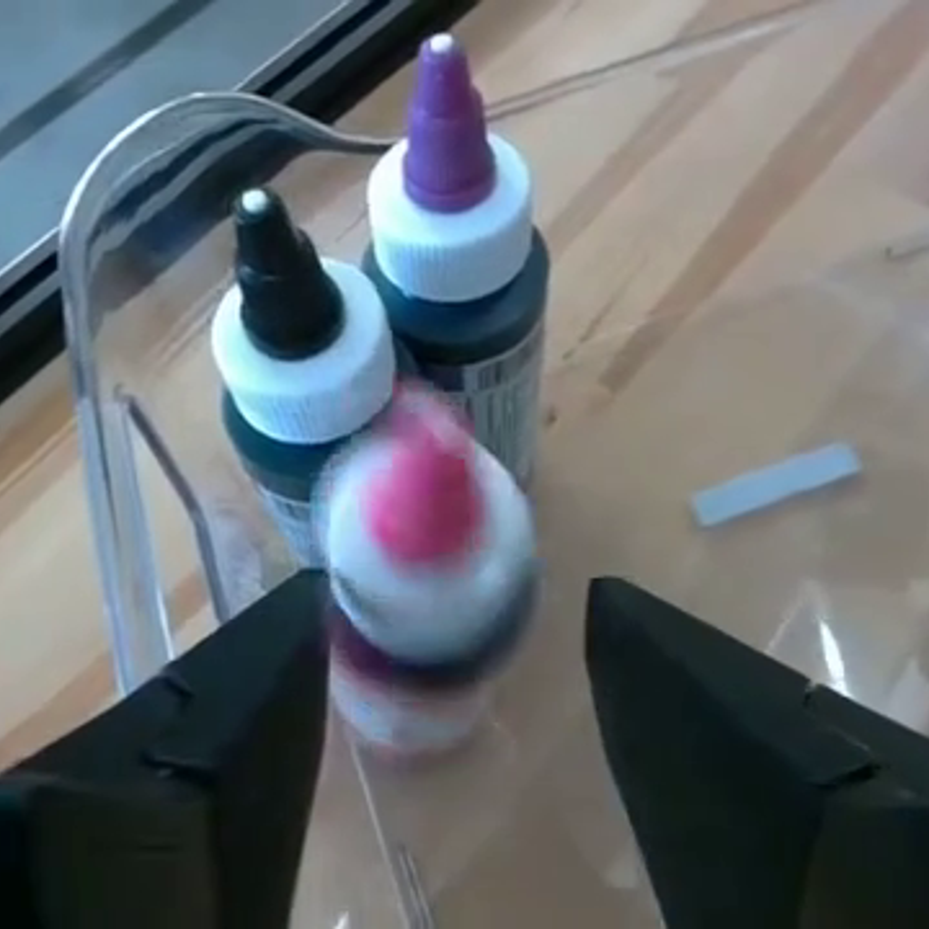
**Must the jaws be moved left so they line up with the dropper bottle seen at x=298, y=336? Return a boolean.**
true

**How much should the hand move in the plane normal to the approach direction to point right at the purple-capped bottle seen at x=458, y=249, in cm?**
left by 0.1 cm / up by 4.4 cm

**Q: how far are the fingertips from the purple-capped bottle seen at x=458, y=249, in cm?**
5.3 cm

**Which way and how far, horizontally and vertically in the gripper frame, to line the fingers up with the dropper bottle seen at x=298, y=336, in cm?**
left by 2.4 cm / up by 3.4 cm

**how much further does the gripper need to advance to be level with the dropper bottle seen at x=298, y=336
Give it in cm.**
1.7 cm

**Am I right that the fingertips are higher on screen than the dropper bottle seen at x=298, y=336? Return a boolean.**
false

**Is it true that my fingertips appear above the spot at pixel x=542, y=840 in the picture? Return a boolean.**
true

